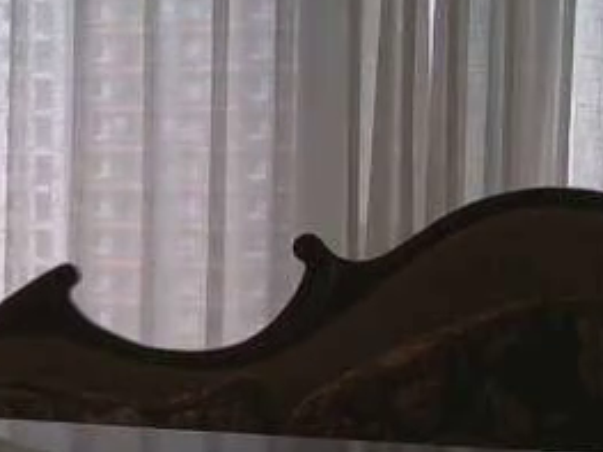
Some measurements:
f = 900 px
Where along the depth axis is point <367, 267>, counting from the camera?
~6.3 feet
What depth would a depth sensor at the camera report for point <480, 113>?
~8.2 feet
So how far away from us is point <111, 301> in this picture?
~8.4 feet
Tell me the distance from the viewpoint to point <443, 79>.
~8.2 feet
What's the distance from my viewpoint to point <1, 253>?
~8.5 feet
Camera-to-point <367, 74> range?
~8.3 feet
